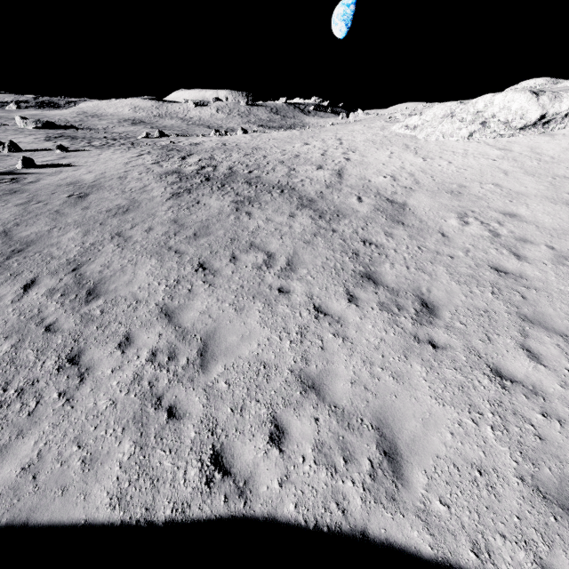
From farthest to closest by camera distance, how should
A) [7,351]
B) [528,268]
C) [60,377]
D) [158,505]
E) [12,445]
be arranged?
[528,268] → [7,351] → [60,377] → [12,445] → [158,505]

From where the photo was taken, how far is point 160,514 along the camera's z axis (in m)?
4.20

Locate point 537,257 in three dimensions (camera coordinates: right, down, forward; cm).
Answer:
(800, -86, 900)

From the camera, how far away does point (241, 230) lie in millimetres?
11320

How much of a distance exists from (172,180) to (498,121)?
2044cm

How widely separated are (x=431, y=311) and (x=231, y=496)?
6.17 m

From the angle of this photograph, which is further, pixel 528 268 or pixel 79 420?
pixel 528 268

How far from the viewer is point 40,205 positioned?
1274 centimetres

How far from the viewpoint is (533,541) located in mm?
3934

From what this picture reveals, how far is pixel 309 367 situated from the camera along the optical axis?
20.3ft

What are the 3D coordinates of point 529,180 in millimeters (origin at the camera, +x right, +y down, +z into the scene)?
(11502, -4864, 13359)

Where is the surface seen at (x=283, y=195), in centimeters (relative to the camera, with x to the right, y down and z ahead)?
(-7, -457, 1454)

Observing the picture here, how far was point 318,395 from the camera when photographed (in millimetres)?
5688

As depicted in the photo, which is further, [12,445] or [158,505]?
[12,445]

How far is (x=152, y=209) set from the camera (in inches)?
506

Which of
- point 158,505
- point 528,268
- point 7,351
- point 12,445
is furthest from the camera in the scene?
point 528,268

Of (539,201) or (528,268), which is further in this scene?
(539,201)

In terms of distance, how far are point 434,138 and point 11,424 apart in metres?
26.1

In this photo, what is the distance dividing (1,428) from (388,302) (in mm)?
8591

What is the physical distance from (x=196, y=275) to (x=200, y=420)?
459cm

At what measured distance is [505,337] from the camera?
265 inches

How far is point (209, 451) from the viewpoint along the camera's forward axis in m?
4.88

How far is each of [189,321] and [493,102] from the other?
2213cm
